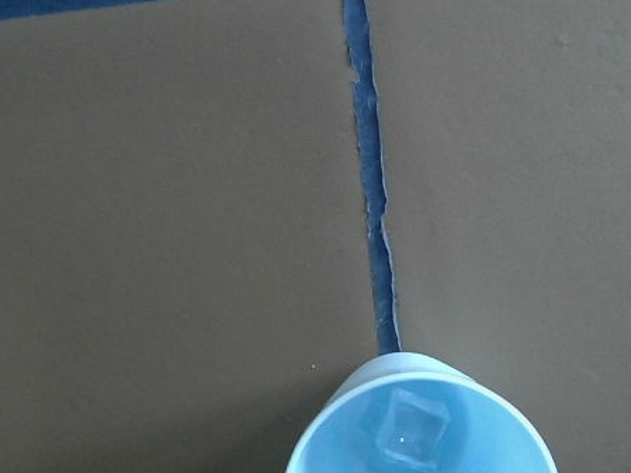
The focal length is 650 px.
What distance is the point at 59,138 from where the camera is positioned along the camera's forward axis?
0.884 ft

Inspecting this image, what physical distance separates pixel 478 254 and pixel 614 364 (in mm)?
69

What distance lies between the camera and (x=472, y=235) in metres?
0.255

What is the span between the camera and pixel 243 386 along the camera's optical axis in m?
0.264

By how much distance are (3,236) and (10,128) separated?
0.044m

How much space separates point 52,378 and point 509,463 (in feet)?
0.598

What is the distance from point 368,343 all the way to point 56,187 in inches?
5.57

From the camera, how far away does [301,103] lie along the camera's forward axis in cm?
26.0

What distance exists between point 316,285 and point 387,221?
0.126 ft

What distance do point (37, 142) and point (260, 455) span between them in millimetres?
156

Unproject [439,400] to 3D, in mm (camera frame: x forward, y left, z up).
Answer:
(249, -48, -64)

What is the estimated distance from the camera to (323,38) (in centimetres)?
25.9

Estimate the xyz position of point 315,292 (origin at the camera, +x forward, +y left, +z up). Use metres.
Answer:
(0.261, 0.000, -0.023)

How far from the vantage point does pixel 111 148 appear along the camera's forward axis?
0.878ft

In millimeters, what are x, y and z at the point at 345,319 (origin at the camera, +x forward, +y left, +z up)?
(260, -12, -33)

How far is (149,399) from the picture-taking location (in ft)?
0.879

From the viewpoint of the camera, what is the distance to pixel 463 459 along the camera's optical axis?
0.245m

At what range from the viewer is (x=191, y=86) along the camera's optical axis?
0.264 metres
